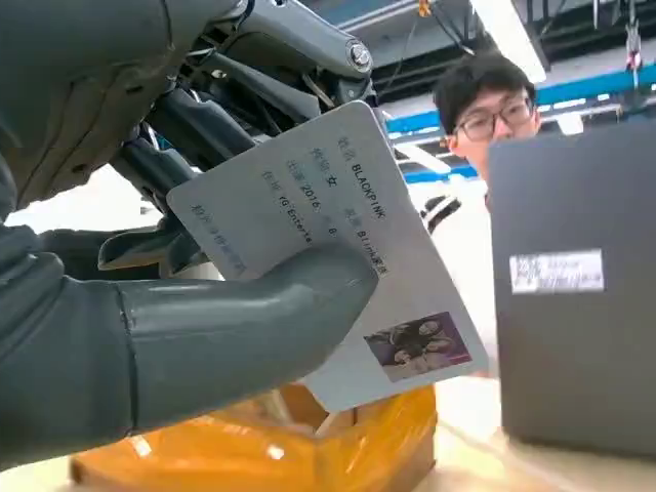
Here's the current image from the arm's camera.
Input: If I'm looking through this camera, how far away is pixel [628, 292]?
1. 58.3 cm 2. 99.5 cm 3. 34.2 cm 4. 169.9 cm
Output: 3
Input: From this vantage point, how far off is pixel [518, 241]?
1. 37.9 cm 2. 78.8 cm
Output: 1
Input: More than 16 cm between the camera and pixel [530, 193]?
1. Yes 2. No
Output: 1
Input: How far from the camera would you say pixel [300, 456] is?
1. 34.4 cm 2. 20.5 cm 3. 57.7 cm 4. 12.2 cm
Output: 2
